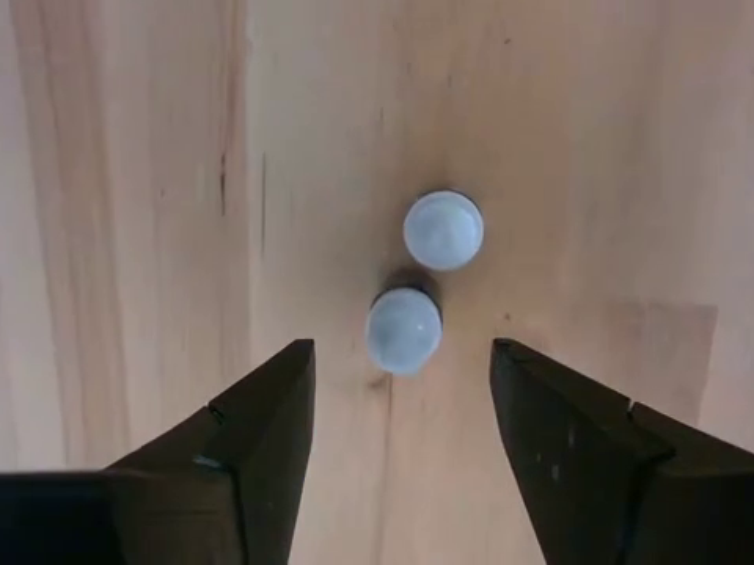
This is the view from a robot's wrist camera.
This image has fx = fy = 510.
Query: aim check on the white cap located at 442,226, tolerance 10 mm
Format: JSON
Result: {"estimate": false}
